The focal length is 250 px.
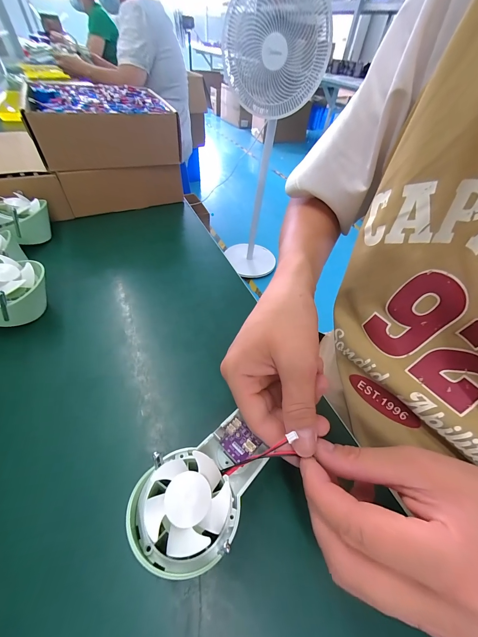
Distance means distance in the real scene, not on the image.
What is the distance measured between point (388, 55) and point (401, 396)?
270mm

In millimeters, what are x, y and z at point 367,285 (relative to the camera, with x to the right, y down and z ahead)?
(116, -30, 220)

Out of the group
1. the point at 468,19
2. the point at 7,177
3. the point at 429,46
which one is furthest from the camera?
the point at 7,177

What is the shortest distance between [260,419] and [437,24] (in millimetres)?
274

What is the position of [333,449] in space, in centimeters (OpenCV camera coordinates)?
(6.2, 8.7, 16.2)

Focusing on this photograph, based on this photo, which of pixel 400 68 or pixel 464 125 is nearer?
pixel 464 125

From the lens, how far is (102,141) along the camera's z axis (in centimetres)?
38.0

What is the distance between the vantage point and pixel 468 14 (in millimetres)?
132

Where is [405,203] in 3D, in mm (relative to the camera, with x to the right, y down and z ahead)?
(122, -84, 179)

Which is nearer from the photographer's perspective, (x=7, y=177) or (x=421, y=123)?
(x=421, y=123)

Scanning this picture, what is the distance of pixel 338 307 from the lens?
0.252 metres

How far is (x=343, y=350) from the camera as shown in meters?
0.252

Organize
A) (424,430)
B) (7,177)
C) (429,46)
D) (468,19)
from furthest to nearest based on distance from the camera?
1. (7,177)
2. (424,430)
3. (429,46)
4. (468,19)

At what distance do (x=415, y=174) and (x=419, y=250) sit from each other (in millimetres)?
54

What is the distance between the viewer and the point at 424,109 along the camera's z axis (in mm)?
156

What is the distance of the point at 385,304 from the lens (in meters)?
0.222

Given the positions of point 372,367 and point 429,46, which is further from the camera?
point 372,367

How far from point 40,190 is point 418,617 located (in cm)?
56.3

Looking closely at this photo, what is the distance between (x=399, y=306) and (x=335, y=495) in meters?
0.164

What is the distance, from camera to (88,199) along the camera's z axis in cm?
40.8

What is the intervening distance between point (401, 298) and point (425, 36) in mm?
174

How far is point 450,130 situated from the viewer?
0.490ft

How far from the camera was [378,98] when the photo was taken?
0.656 ft
